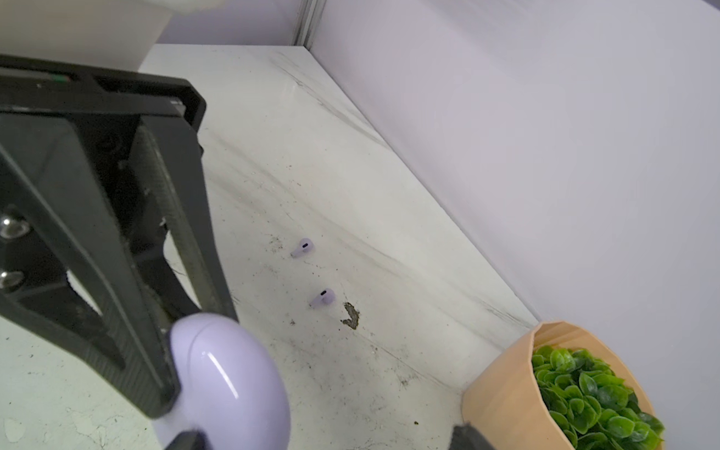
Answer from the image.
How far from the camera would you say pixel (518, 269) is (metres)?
It's 0.602 m away.
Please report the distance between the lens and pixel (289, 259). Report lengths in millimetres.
443 mm or so.
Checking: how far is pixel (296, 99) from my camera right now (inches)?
Estimated at 26.0 in.
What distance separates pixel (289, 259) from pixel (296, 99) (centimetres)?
33.4 cm
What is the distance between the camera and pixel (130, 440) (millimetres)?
Around 271 mm.
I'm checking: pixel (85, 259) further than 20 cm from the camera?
No
